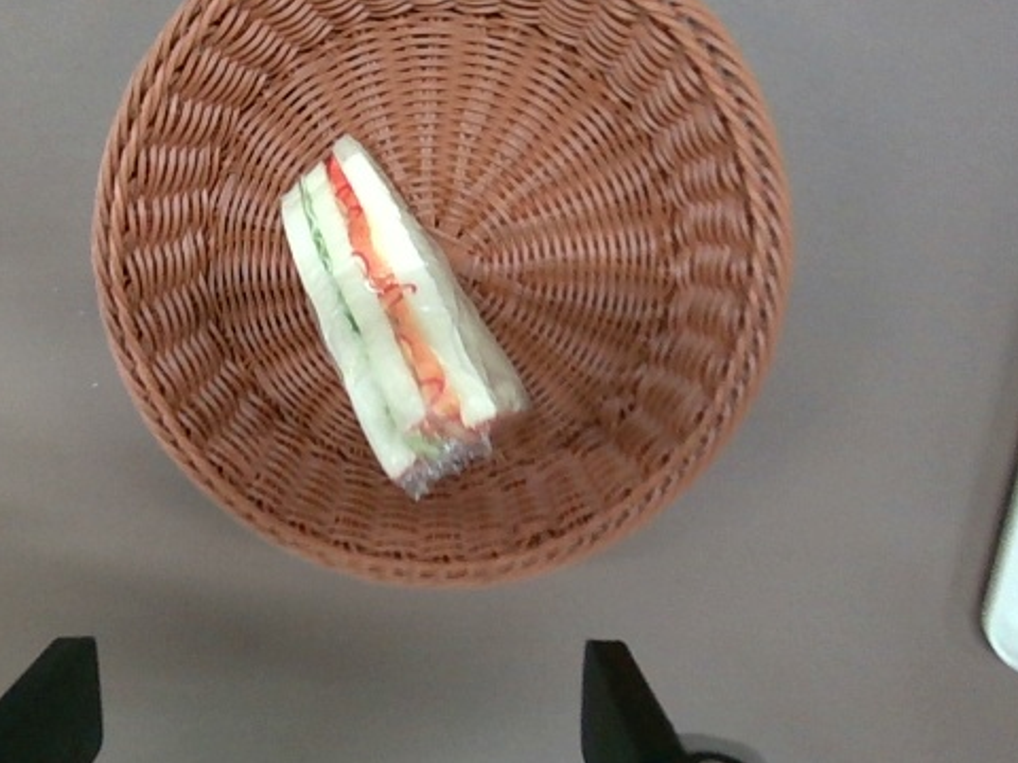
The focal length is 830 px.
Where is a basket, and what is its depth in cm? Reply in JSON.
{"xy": [658, 143], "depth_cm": 35.8}
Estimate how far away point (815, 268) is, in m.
0.386
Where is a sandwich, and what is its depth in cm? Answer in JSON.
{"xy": [393, 338], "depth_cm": 30.7}
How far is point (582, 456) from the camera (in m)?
0.398
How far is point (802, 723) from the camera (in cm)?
46.0
